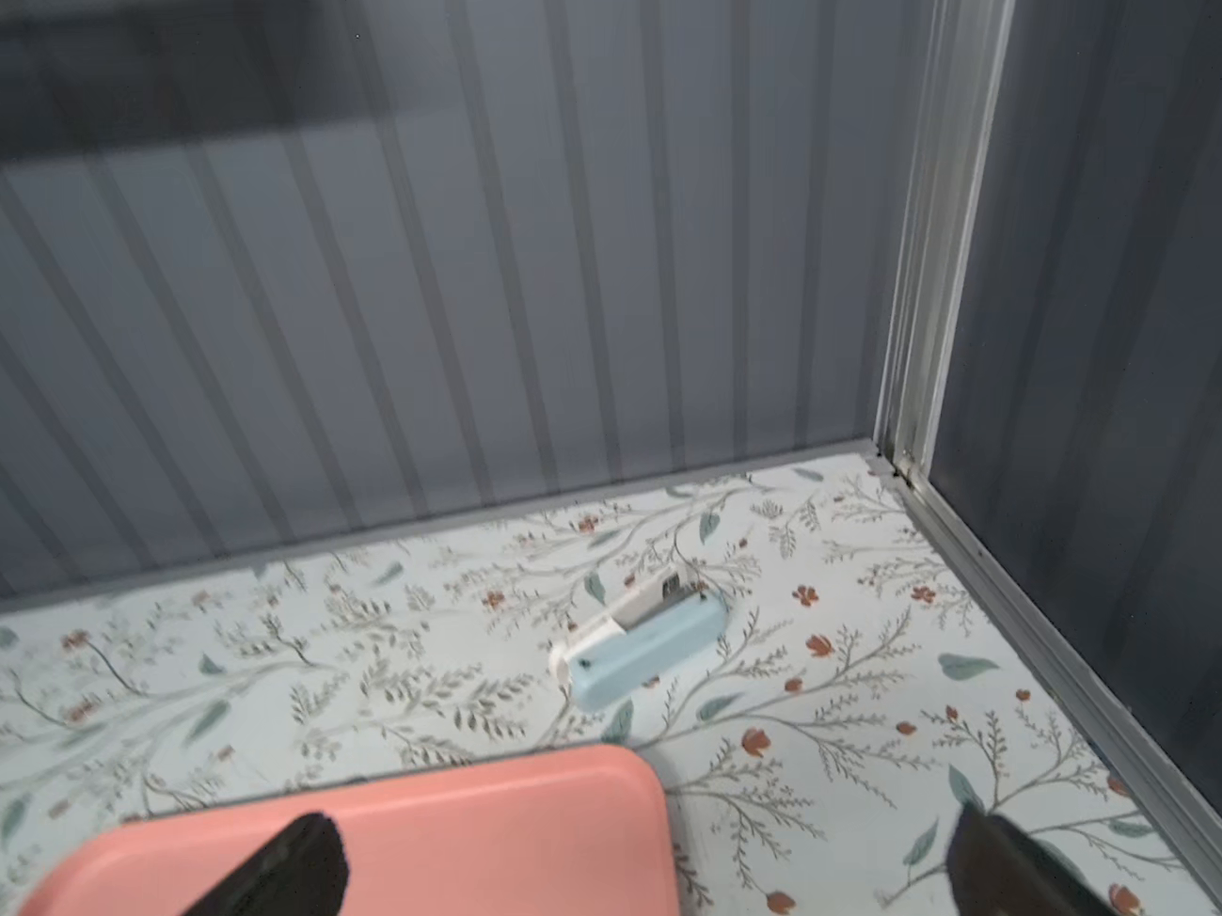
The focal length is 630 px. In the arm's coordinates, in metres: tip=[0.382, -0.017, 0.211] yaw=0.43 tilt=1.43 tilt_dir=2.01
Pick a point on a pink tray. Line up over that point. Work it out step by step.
Pink tray: at (512, 862)
Where the gripper would land: below the image
Error right in the image ~ -0.082 m
Error up in the image ~ 0.104 m
Image right, in the arm's axes = (cos(yaw), sin(yaw)) = (cos(0.43), sin(0.43)) = (0.909, 0.417)
Image up, in the arm's axes = (-sin(yaw), cos(yaw)) = (-0.417, 0.909)
Move = error right * image right + error up * image up = -0.082 * (0.909, 0.417) + 0.104 * (-0.417, 0.909) = (-0.118, 0.060) m
New position = tip + move = (0.382, -0.017) + (-0.118, 0.060) = (0.264, 0.043) m
Distance to move = sqrt((-0.118)**2 + 0.060**2) = 0.132 m
Lined up before moving (within 0.02 m)? 0.132 >= 0.02, so no
